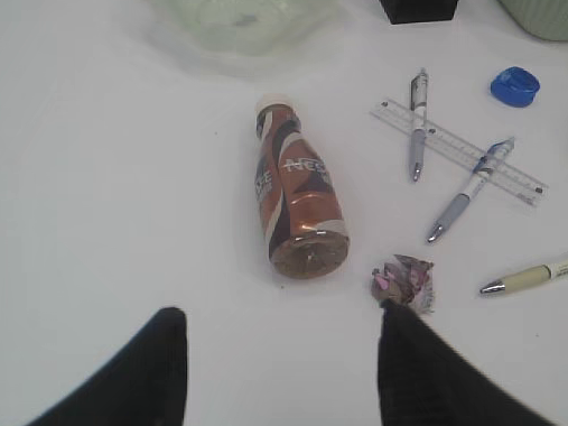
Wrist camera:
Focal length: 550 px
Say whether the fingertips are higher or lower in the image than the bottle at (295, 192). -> lower
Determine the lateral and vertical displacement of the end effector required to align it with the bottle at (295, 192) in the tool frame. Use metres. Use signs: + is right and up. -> (0.011, -0.058)
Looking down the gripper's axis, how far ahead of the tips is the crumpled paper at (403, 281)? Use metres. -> 0.234
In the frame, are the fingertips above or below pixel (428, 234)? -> below
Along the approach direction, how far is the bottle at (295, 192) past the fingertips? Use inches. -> 10.0
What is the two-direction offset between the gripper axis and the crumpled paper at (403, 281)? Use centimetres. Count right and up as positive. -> (8.6, -11.7)
